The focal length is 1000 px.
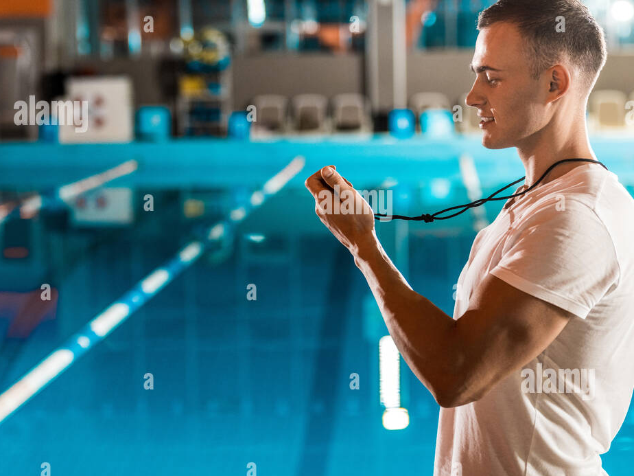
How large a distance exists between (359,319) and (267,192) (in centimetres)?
677

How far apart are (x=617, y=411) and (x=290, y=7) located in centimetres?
1897

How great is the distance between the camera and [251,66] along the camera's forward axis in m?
19.4

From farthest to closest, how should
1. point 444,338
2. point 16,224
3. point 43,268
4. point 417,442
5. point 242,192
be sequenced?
1. point 242,192
2. point 16,224
3. point 43,268
4. point 417,442
5. point 444,338

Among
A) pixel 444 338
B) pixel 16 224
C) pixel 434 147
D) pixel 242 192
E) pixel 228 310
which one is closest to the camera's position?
pixel 444 338

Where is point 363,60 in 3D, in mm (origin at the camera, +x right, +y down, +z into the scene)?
(893, -3426, 19314)

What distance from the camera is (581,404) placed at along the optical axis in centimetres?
130

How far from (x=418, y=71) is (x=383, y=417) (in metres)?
15.8

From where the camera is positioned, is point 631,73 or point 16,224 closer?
point 16,224

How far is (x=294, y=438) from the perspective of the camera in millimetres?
3897

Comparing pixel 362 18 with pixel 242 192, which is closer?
pixel 242 192

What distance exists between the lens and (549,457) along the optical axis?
51.2 inches

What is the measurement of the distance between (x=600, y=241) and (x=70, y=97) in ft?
55.8

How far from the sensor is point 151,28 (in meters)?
19.5

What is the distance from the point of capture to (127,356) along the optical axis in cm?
514

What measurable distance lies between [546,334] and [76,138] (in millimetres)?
16650

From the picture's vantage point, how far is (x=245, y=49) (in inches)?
772

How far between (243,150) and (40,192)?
3.93 meters

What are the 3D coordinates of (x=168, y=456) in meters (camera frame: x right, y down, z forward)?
(-0.54, 0.80, 3.70)

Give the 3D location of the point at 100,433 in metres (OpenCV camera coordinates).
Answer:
(-0.85, 0.77, 3.97)

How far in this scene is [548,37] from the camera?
124 cm

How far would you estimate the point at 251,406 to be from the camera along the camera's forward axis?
4317 millimetres

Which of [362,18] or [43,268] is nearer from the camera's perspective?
[43,268]
